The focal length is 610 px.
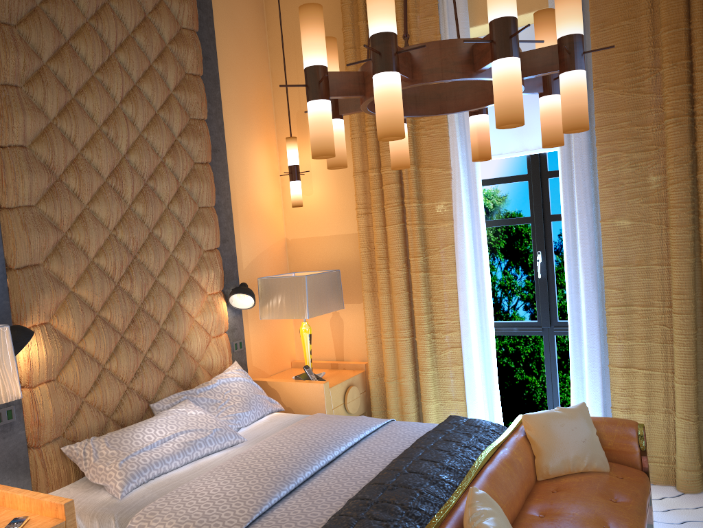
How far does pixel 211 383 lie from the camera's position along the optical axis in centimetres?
387

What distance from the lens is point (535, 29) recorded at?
243 centimetres

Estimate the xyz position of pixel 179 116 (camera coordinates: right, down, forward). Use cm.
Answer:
(-110, -102, 389)

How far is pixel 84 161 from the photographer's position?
3.28 metres

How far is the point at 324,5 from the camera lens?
15.3ft

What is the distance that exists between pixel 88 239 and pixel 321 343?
2.18 metres

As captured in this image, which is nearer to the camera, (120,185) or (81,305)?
(81,305)

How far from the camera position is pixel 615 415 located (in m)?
3.80

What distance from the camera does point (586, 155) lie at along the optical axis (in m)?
3.72

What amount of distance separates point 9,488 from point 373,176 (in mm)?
2871

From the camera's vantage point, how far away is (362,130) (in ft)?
14.5

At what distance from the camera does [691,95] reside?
11.2ft

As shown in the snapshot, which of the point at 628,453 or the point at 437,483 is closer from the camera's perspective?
the point at 437,483

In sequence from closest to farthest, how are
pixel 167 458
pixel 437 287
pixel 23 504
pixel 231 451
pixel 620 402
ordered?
pixel 23 504
pixel 167 458
pixel 231 451
pixel 620 402
pixel 437 287

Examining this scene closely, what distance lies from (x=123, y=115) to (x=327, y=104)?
1.86 m

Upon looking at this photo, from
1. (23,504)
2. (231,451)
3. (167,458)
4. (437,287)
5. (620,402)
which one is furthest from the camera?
(437,287)

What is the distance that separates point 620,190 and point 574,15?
1.85 meters

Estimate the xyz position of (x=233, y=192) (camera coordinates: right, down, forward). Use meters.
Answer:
(-0.87, -0.62, 4.47)

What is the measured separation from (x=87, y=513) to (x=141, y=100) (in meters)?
2.29

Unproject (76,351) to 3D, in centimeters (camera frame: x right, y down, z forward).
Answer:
(-145, 39, 320)

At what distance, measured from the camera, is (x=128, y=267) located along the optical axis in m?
3.53

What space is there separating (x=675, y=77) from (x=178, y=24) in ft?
9.93

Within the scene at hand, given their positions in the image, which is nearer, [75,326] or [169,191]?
[75,326]
